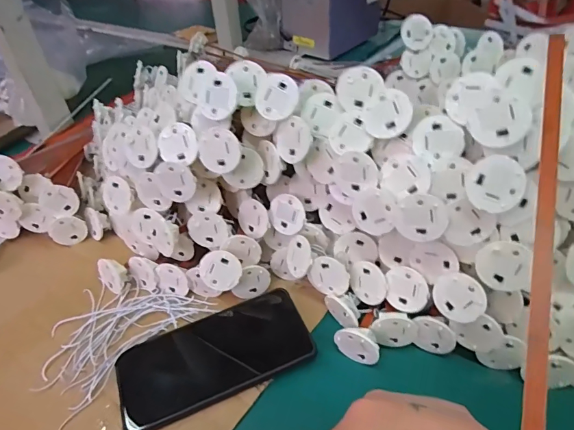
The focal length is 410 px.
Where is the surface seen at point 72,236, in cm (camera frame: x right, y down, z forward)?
(-24.9, 2.5, 48.0)

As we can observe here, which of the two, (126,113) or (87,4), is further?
(87,4)

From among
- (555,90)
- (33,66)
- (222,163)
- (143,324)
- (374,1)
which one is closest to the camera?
(555,90)

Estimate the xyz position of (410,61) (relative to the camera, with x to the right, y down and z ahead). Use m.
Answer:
(0.152, -0.188, 0.509)

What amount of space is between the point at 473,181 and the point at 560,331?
0.14m

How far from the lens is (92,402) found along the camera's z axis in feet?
1.13

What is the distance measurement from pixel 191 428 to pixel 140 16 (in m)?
1.64

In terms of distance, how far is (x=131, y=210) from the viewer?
0.41 metres

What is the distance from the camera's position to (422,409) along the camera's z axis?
204 mm

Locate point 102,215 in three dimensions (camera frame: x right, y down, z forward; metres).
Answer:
(-0.215, 0.000, 0.481)

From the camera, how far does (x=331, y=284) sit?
37.4cm

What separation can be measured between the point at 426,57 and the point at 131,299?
438 millimetres

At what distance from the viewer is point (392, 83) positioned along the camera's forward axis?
0.52 m

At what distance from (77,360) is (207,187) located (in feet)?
0.64

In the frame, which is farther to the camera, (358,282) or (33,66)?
(33,66)

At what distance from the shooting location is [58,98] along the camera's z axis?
0.62 meters

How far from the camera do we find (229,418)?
1.076 feet

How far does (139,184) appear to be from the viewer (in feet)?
1.28

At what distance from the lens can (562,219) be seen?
324 mm

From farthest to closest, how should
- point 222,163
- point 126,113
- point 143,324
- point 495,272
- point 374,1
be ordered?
point 374,1 → point 126,113 → point 143,324 → point 222,163 → point 495,272

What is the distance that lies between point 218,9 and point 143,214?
64.4cm

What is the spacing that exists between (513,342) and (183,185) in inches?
11.95

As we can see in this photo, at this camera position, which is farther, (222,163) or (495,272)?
(222,163)
